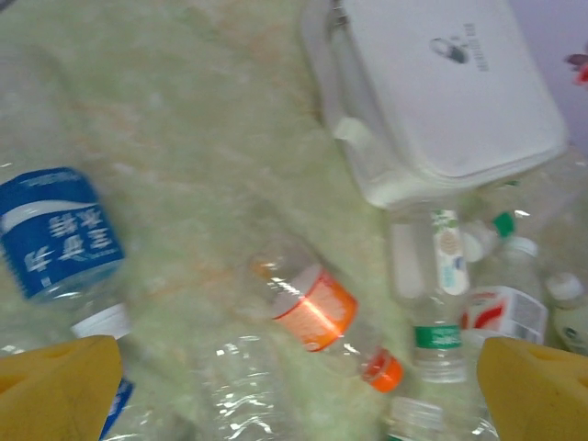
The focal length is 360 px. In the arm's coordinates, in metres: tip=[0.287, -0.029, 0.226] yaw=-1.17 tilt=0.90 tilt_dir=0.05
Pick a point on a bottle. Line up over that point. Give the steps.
Bottle: pixel (307, 300)
Spot straight below the gripper: (191, 335)
Gap right in the picture ≈ 0.073 m
Gap up in the picture ≈ 0.026 m
Picture right, in the arm's axes = (cos(yaw), sin(yaw)) = (cos(-1.17), sin(-1.17)) = (0.390, -0.921)
Picture up, in the arm's axes = (-sin(yaw), cos(yaw)) = (0.921, 0.390)
Move = gap right × picture right + gap up × picture up = 0.073 × (0.390, -0.921) + 0.026 × (0.921, 0.390) = (0.052, -0.057) m
Goal = tip + move = (0.287, -0.029) + (0.052, -0.057) = (0.339, -0.086) m
Length of the move = √(0.052² + (-0.057)²) = 0.077 m
Lined up before the move (within 0.02 m)? 0.077 ≥ 0.02, so no
